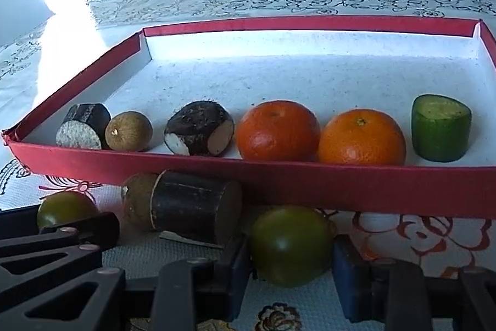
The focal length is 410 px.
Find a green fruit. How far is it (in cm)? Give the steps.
Position in the image: (291, 240)
Edges: (291, 207), (291, 286)
Size in pixels = 286 − 207 = 79 px
True size ≈ 2.8 cm
Depth = focal length × true size / size in pixels = 410 × 2.8 / 79 = 14.5 cm
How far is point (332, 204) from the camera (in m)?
0.187
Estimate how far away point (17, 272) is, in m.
0.101
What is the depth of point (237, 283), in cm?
10.5
